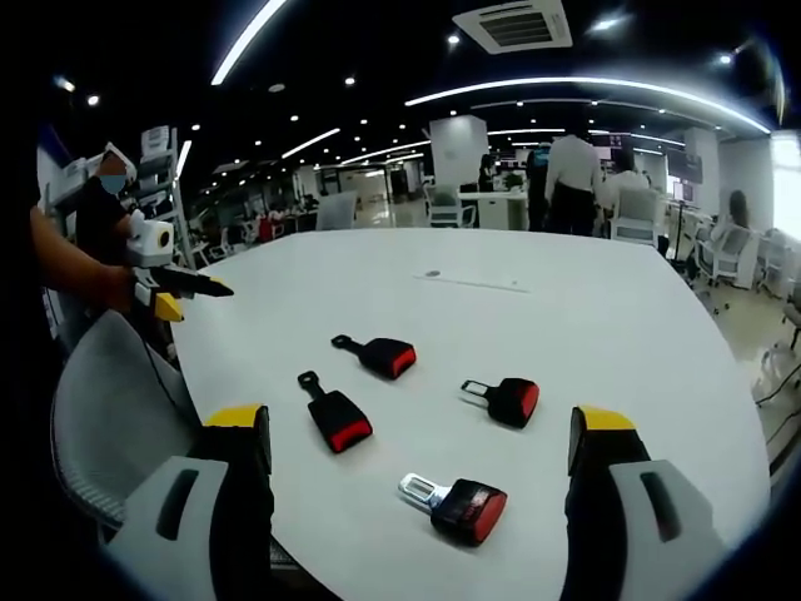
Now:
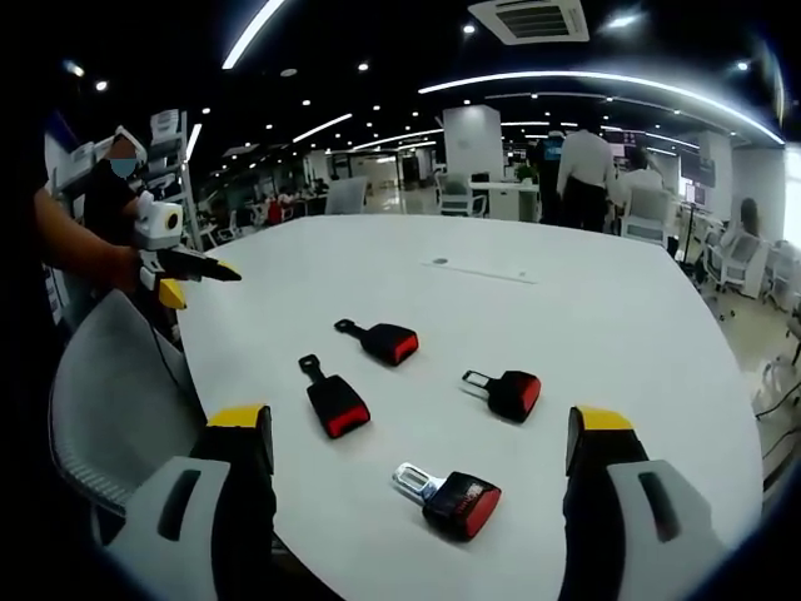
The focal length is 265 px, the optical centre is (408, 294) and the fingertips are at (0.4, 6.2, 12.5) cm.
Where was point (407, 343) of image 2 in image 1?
[404, 356]
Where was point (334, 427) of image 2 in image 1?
[337, 442]
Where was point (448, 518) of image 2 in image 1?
[455, 524]
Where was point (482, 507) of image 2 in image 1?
[489, 512]
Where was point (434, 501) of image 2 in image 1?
[441, 509]
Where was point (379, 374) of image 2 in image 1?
[378, 388]
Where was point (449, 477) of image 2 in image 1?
[455, 484]
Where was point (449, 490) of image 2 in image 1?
[456, 497]
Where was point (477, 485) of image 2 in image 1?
[483, 490]
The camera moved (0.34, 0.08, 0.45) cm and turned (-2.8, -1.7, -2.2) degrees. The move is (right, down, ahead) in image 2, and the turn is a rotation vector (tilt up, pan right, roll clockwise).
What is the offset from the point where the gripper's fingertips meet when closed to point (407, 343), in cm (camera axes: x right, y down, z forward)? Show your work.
Match in image 1: (404, 356)
Lens distortion: small
Corrected for the turn = (404, 356) rotated by (2.8, 1.7, 2.2) degrees = (410, 342)
Shift in x = 410 - 407 = 3 px, too small to triangulate
Depth ≈ 34.5 cm
Right of the camera = (x - centre x) × depth / focal length = (407 - 408) × 34.5 / 265 = -0.1 cm
Down from the camera = (y - centre y) × depth / focal length = (343 - 294) × 34.5 / 265 = 6.4 cm
Offset = (right, down, depth) - fingertips = (-0.1, 6.4, 34.5) - (0.4, 6.2, 12.5) = (-0.5, 0.2, 22.0) cm
Would the fingertips close on that exact spot? no
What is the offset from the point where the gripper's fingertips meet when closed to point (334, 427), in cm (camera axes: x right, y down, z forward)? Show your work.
Match in image 1: (337, 442)
Lens distortion: too large to triangulate
Depth ≈ 23.2 cm
Right of the camera ≈ -7.3 cm
Down from the camera ≈ 13.2 cm
Offset = (right, down, depth) - fingertips = (-7.3, 13.2, 23.2) - (0.4, 6.2, 12.5) = (-7.7, 7.0, 10.7) cm
Would the fingertips close on that exact spot? no
